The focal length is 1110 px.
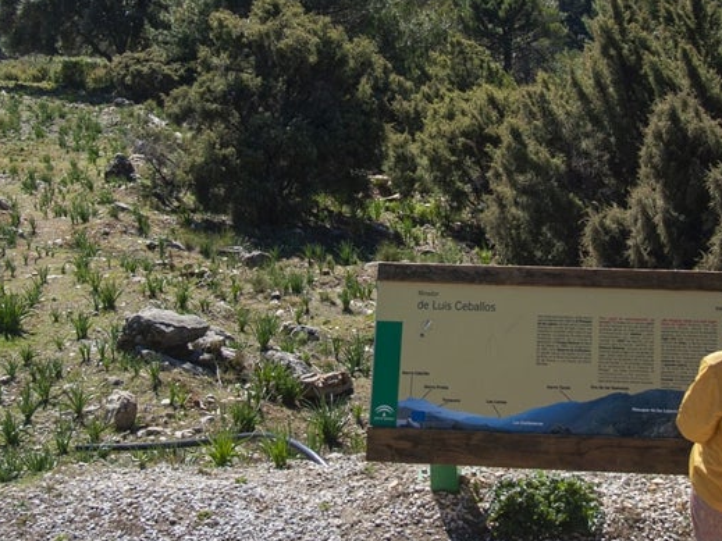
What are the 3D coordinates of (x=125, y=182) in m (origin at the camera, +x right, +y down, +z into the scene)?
(-3.64, -1.36, 17.01)

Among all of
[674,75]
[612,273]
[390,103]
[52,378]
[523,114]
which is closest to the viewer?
[612,273]

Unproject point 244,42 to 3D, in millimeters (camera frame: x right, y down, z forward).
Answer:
(-1792, -3494, 16809)

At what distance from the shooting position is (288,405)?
8153 mm

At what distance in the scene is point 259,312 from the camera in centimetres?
1077

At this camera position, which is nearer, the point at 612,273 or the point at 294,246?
the point at 612,273

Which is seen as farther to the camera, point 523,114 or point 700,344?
point 523,114

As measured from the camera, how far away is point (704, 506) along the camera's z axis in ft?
14.1

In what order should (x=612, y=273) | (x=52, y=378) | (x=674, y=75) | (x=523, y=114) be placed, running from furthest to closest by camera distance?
(x=523, y=114) → (x=674, y=75) → (x=52, y=378) → (x=612, y=273)

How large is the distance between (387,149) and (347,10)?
9.80m

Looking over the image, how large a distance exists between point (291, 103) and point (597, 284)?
12.2m

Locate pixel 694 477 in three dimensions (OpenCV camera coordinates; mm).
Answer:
(1260, 782, 4283)

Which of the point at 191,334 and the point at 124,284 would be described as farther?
the point at 124,284

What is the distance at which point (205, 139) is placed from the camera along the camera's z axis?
1610cm

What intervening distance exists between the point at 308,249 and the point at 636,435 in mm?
8770

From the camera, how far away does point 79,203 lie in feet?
47.5

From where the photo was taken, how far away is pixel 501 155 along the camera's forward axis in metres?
12.4

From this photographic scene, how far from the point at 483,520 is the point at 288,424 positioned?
2242 millimetres

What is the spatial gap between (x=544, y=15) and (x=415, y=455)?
34820mm

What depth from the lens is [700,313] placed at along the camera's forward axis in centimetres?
532

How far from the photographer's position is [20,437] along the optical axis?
709cm

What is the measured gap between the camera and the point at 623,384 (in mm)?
5365

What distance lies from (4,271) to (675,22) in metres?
7.76
